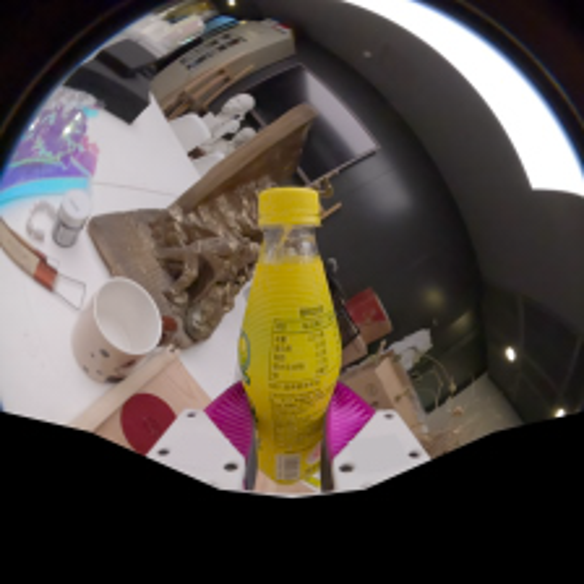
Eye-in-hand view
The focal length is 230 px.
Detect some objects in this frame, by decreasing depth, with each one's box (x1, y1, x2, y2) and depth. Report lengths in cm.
cardboard box: [347, 289, 391, 344]; 197.3 cm
black monitor: [245, 65, 378, 182]; 187.2 cm
white figurine: [201, 94, 256, 141]; 164.0 cm
cardboard box: [339, 355, 425, 441]; 71.9 cm
brown carved sculpture: [89, 104, 315, 349]; 31.8 cm
white paper cup: [70, 276, 162, 383]; 22.2 cm

